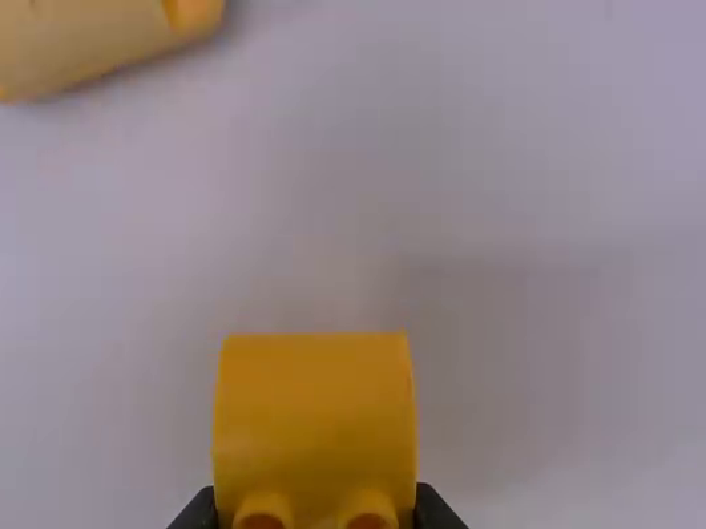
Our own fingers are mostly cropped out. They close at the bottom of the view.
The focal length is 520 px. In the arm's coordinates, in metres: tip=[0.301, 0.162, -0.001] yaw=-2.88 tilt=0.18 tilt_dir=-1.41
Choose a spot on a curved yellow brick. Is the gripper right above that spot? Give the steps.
Curved yellow brick: at (314, 411)
Where the gripper would land: (319, 516)
Gap right in the picture ≈ -0.001 m
Gap up in the picture ≈ 0.025 m
Picture right, in the arm's axes = (cos(yaw), sin(yaw)) = (cos(-2.88), sin(-2.88)) = (-0.966, -0.259)
Picture up, in the arm's axes = (-sin(yaw), cos(yaw)) = (0.259, -0.966)
Move = gap right · picture right + gap up · picture up = -0.001 · (-0.966, -0.259) + 0.025 · (0.259, -0.966) = (0.007, -0.024) m
Goal = tip + move = (0.301, 0.162) + (0.007, -0.024) = (0.308, 0.138) m
Distance to move = √(0.007² + (-0.024)²) = 0.025 m
Lined up (within 0.02 m)? 0.025 ≥ 0.02, so no
